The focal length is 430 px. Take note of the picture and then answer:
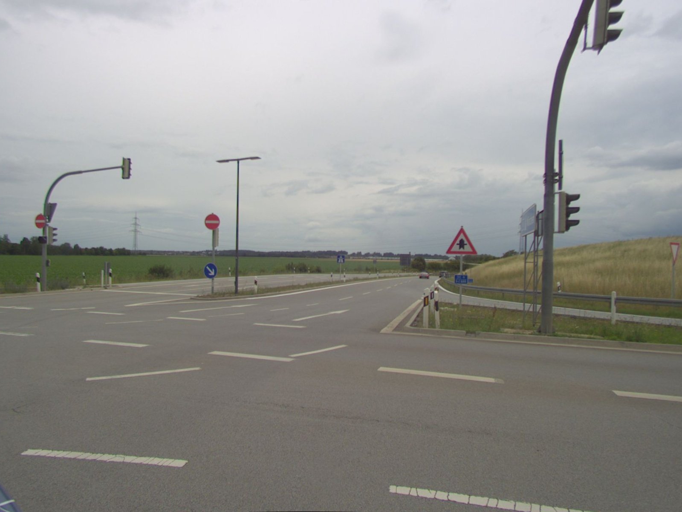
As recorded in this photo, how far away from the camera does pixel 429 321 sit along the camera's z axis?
13246 millimetres

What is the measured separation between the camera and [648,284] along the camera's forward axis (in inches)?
1095

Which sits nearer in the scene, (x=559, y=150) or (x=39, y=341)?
(x=39, y=341)

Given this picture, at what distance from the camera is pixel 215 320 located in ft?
39.7

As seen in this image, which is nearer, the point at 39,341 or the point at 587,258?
the point at 39,341

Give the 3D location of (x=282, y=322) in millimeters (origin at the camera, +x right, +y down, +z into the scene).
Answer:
(-1670, 1847, 12016)

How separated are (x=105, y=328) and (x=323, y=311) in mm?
7893

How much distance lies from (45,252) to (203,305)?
11446mm

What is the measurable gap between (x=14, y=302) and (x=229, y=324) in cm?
1176

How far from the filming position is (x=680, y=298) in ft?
76.2

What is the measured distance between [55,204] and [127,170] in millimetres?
4747

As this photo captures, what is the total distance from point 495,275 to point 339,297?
31.2 m

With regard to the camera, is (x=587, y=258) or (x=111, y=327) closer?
(x=111, y=327)

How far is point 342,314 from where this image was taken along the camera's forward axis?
1529 cm

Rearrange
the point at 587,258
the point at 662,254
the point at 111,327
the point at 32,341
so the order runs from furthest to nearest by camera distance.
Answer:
1. the point at 587,258
2. the point at 662,254
3. the point at 111,327
4. the point at 32,341

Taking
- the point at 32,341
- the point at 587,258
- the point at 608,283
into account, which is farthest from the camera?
the point at 587,258

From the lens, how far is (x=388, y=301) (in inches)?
911

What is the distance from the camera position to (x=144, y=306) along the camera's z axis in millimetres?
15911

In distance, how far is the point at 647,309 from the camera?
2301 cm

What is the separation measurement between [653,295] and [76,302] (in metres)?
28.9

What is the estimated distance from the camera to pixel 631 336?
9.51 meters

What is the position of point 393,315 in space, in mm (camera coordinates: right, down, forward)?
(1784, 2012, 14943)

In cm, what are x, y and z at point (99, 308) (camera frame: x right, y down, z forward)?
(-876, 184, 1476)
